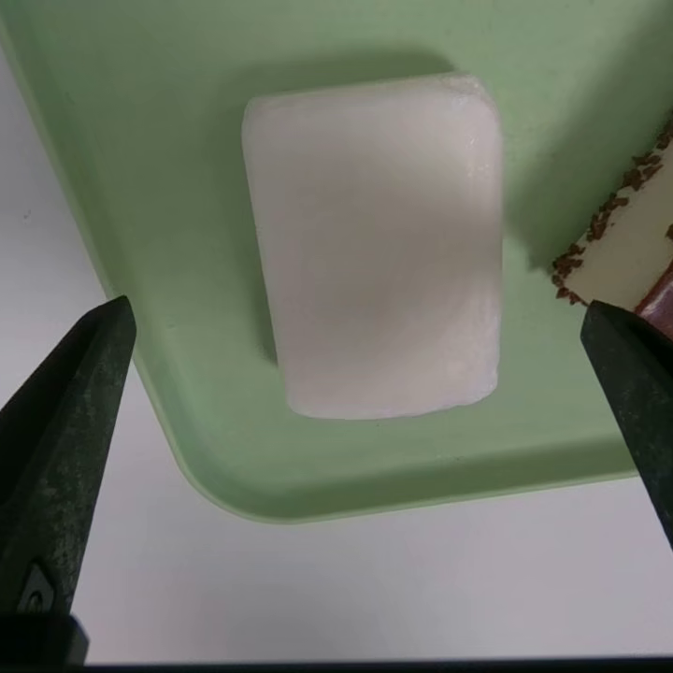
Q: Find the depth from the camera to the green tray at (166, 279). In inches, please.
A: It's roughly 7.0 inches from the lens.
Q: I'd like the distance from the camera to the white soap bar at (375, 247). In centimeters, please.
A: I'd estimate 14.3 centimeters.
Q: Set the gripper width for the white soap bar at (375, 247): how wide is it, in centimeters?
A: Something like 5.7 centimeters.
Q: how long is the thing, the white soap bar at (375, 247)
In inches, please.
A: It's 3.3 inches long.
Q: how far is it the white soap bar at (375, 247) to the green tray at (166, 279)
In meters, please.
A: They're about 0.068 meters apart.
